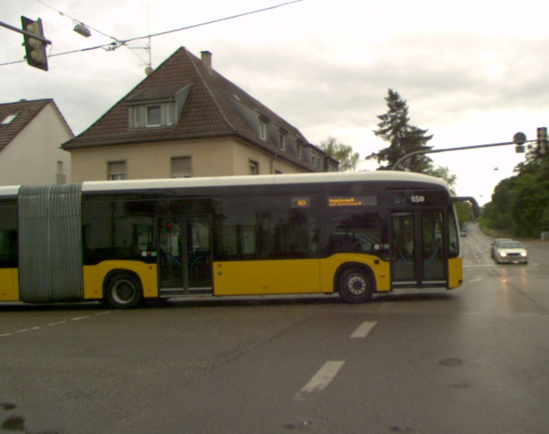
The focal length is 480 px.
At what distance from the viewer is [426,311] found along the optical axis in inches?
386

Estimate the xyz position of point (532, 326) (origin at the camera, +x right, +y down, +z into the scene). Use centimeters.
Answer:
(438, 184, 744)

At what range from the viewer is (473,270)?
21076mm

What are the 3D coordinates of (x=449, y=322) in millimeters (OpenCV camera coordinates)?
(3204, 1905, 8226)

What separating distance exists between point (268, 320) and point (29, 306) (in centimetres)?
675

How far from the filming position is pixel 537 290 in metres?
12.5

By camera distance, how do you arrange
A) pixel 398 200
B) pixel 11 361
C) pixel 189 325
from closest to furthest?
pixel 11 361, pixel 189 325, pixel 398 200

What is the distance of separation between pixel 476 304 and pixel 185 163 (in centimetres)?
1995

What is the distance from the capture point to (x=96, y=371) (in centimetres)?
702

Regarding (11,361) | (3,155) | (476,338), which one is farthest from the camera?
(3,155)

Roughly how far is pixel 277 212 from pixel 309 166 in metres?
26.3

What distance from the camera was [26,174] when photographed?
34.4 metres

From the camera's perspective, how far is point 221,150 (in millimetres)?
26396

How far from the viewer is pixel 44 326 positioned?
1035 cm

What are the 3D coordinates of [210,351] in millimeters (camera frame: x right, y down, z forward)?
(-956, 2142, 7735)

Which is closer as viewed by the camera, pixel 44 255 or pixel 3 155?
pixel 44 255

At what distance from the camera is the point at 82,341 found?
944 cm

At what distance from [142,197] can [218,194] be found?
1940 mm

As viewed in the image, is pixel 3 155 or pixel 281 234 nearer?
pixel 281 234

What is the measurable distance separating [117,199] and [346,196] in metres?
5.79

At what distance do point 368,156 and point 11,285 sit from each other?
53455 mm

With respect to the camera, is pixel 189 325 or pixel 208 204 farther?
pixel 208 204

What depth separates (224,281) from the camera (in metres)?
12.4
